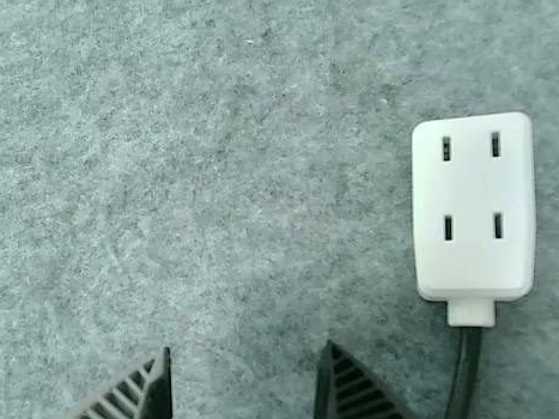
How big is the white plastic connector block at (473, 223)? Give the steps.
Actual size ≈ 5.5 cm
Endpoints: (470, 117), (477, 326)
Size in pixels = √((477 - 470)² + (326 - 117)²) = 209 px
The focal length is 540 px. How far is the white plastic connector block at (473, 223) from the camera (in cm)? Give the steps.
Distance from the camera = focal length · actual size / size in pixels = 540 · 5.5 / 209 = 14.2 cm
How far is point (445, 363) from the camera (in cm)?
15.2
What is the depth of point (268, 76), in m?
0.197
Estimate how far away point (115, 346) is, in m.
0.180
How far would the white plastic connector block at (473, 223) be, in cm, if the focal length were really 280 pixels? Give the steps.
Distance from the camera = focal length · actual size / size in pixels = 280 · 5.5 / 209 = 7.4 cm
